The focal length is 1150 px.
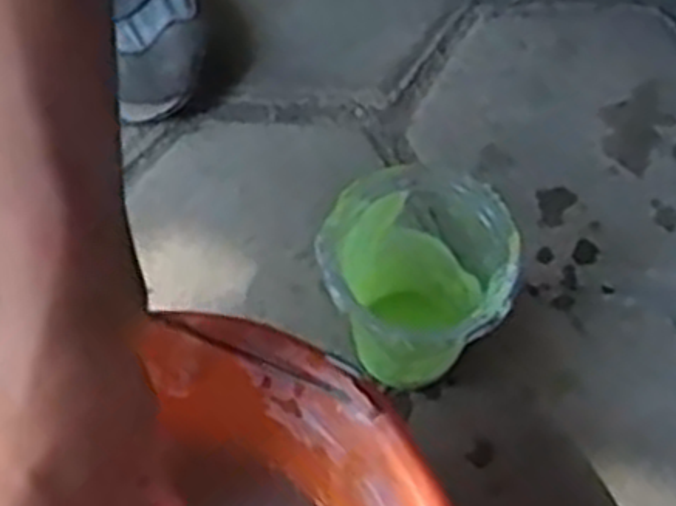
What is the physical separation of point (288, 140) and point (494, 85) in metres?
0.132

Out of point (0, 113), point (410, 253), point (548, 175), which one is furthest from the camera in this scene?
point (548, 175)

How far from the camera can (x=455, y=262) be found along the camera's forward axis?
60.2cm

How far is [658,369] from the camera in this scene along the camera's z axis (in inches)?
24.55

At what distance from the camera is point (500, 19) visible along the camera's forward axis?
2.401ft

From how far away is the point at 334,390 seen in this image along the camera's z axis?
1.483 feet

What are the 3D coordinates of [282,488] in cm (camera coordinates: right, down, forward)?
(-2.5, 10.5, 51.6)

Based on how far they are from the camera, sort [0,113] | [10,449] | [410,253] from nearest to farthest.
[0,113] → [10,449] → [410,253]

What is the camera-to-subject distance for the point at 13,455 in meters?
0.353

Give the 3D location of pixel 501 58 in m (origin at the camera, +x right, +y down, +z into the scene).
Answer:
(0.102, -0.122, 0.720)

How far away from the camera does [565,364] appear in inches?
24.55

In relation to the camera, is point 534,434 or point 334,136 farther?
point 334,136

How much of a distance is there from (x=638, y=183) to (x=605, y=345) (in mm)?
104

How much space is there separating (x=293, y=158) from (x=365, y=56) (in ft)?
0.284

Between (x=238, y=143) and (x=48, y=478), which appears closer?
(x=48, y=478)

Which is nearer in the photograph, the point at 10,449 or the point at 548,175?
the point at 10,449

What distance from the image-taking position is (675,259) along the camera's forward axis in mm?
653

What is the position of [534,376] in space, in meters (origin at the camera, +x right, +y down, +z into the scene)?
(0.106, 0.067, 0.621)

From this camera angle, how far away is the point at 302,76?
71.6 cm

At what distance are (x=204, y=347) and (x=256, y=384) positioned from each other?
1.07 inches

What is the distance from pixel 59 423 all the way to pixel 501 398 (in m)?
0.315

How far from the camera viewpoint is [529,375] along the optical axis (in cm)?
62.1

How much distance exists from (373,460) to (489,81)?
33.0 centimetres
